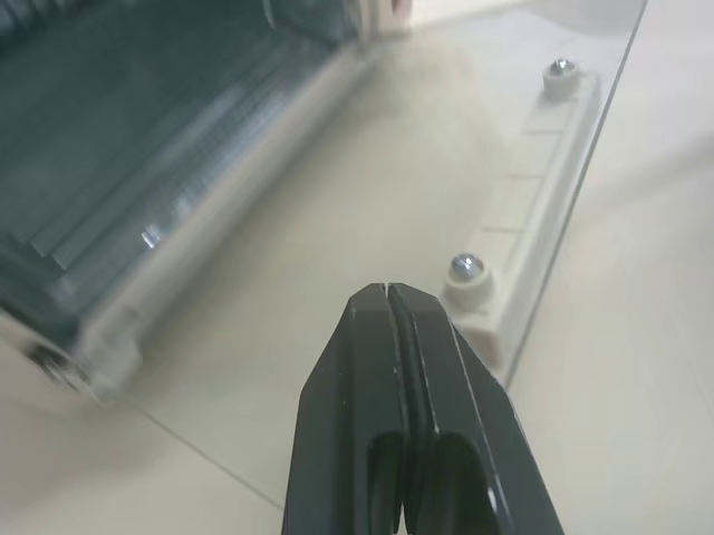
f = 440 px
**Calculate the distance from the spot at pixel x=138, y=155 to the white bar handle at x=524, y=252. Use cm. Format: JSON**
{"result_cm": 20}

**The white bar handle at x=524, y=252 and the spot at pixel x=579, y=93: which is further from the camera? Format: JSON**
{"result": "spot at pixel x=579, y=93"}

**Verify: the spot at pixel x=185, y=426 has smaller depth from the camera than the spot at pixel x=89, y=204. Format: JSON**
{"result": true}

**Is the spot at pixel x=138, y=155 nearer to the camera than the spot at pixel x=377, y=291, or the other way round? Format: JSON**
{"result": "spot at pixel x=377, y=291"}

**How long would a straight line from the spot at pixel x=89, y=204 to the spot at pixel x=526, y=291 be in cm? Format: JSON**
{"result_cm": 21}

